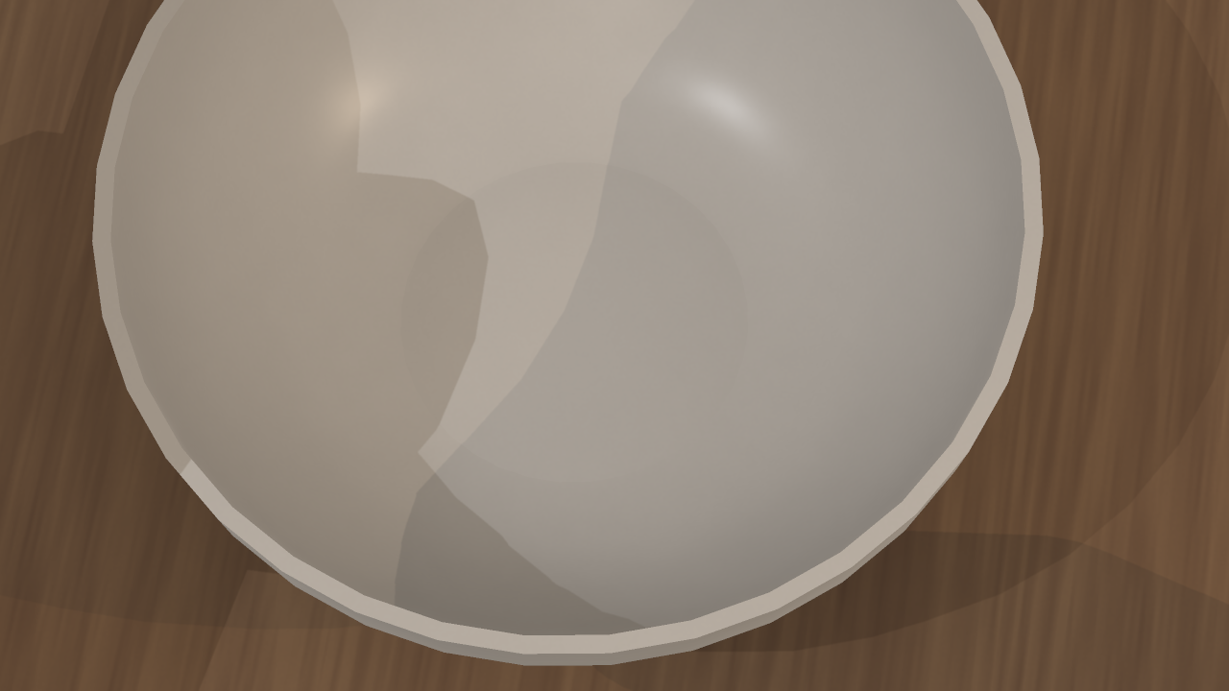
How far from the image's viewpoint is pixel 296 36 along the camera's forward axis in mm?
601

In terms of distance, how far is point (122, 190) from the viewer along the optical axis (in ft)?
1.855

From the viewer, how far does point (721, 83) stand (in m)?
0.615

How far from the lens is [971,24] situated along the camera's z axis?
571 millimetres

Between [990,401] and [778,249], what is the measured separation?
0.250 feet

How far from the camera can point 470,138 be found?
61.7 cm

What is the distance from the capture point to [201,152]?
0.590 metres

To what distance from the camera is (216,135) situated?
0.592m

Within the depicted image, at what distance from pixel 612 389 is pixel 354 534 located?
0.181 feet

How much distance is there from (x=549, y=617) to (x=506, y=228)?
8.1 cm

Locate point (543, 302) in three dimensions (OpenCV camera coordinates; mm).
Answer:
(-13, -8, 606)

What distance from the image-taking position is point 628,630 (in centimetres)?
55.8

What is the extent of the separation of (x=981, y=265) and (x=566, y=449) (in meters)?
0.080

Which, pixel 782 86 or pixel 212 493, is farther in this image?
pixel 782 86

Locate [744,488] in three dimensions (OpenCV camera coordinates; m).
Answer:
(0.022, 0.025, 0.589)

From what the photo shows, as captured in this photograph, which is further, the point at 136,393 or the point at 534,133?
the point at 534,133

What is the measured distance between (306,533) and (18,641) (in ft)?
0.193

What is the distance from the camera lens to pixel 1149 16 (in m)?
0.631

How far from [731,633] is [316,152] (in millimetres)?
128

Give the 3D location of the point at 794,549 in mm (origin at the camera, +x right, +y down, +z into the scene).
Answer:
(30, 34, 569)
